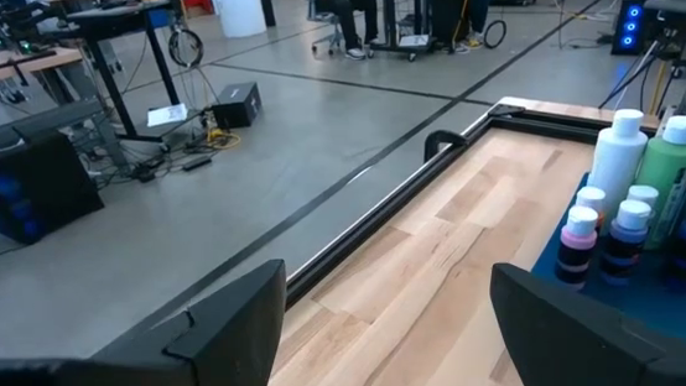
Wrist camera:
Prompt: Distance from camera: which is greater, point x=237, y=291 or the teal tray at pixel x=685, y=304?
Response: teal tray at pixel x=685, y=304

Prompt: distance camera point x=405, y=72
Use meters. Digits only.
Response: 4.03

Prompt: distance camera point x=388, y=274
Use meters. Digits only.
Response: 0.51

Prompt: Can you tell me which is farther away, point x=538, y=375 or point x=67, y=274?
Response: point x=67, y=274

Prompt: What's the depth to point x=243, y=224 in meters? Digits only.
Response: 2.20

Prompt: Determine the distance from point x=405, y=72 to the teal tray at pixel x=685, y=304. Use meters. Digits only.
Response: 3.86

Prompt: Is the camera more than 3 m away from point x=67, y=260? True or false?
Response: False

